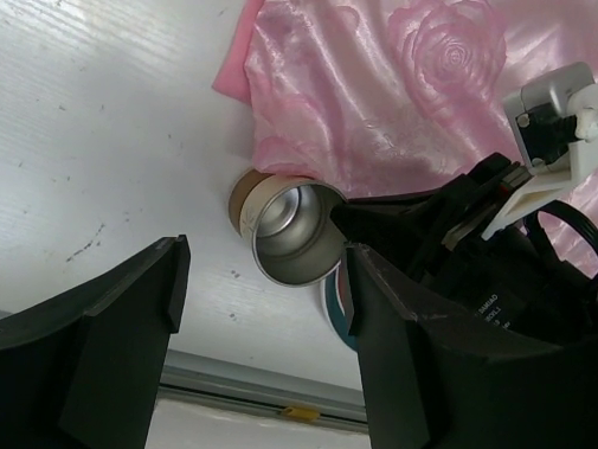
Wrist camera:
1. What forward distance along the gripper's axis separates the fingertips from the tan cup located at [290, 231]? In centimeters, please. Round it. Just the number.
14
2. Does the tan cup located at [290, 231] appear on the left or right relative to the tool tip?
right
